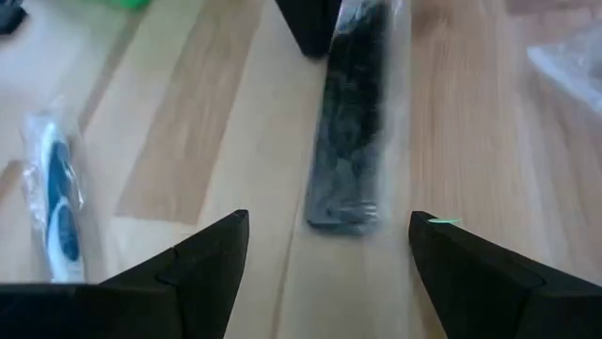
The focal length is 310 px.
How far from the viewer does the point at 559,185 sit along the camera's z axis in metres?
0.105

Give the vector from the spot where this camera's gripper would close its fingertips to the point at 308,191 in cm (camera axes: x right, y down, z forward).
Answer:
(-0.7, -1.0, 1.7)

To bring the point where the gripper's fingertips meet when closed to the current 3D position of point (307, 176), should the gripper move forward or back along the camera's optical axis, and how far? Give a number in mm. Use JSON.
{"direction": "forward", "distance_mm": 20}

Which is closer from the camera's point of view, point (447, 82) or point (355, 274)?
point (355, 274)

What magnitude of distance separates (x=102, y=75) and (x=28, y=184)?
0.078 metres

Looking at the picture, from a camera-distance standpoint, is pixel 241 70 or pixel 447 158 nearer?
pixel 447 158

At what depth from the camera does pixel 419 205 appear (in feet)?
0.372

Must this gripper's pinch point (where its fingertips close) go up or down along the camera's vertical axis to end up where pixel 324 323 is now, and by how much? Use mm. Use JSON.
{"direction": "down", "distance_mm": 33}

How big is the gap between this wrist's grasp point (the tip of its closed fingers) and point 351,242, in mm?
12

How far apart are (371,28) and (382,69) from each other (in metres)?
0.029

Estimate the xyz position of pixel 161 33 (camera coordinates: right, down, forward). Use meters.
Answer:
(-0.092, -0.091, 0.201)

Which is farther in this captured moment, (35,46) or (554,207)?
(35,46)

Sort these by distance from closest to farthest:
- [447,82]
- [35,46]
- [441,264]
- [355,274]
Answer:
[441,264]
[355,274]
[447,82]
[35,46]

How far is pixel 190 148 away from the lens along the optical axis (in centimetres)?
15.1

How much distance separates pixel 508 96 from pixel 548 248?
0.201 feet

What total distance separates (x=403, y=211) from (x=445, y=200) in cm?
1.6

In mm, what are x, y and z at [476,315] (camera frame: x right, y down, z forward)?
(42, 35, 72)

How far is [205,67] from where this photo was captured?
175mm

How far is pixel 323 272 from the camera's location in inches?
4.37

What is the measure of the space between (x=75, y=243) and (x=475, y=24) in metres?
0.212

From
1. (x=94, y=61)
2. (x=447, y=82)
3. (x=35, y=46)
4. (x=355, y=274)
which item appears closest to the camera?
(x=355, y=274)

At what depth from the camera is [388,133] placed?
0.129 meters

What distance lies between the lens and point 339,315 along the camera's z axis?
103mm

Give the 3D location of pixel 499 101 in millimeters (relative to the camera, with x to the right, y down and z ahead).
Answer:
(81, -28, 124)

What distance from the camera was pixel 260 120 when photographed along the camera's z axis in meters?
0.149

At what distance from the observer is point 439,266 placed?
3.41 inches

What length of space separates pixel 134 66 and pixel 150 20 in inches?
1.70
